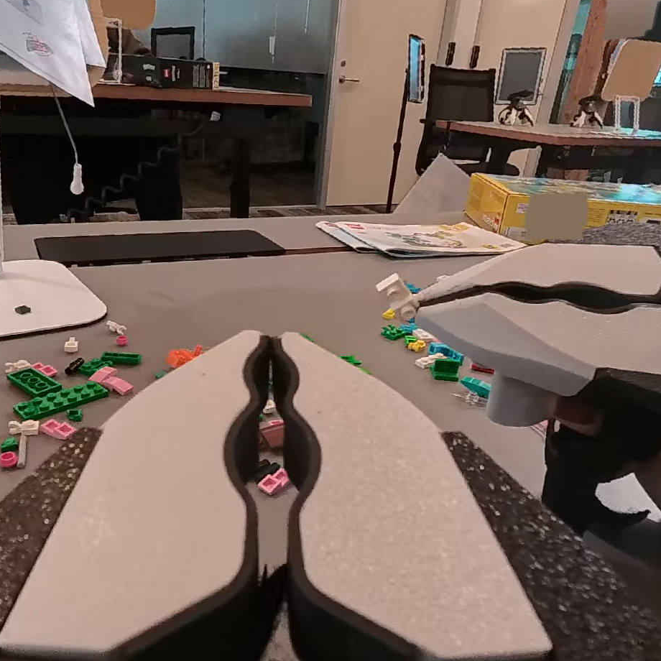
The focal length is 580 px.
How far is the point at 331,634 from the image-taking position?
67mm

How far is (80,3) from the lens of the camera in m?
0.445

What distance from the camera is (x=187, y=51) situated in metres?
2.665

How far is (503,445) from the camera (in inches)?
12.60

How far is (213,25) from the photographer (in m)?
3.832

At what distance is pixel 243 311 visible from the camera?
1.520ft

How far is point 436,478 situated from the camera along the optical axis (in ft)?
0.287

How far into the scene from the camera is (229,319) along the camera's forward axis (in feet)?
1.461
